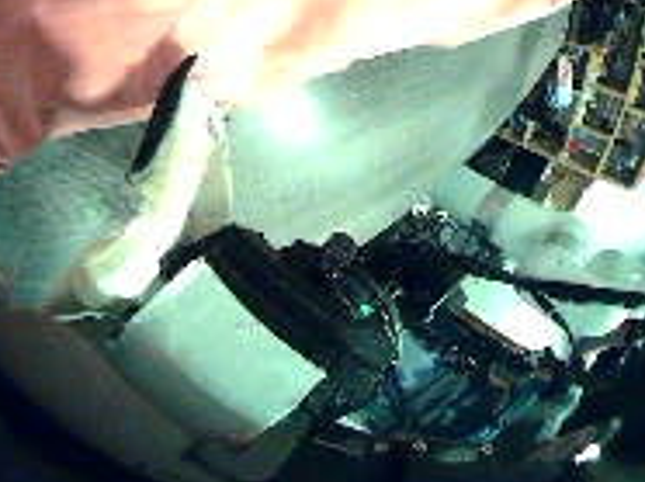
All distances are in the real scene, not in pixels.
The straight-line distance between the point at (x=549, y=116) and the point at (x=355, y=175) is 175.6 cm.
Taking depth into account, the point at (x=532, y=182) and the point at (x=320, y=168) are 265.5 cm apart.
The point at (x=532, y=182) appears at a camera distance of 207.7 cm.
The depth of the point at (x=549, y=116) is 120.8 cm.
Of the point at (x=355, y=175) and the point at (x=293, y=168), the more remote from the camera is the point at (x=355, y=175).
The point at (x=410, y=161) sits 27.1 cm from the camera.
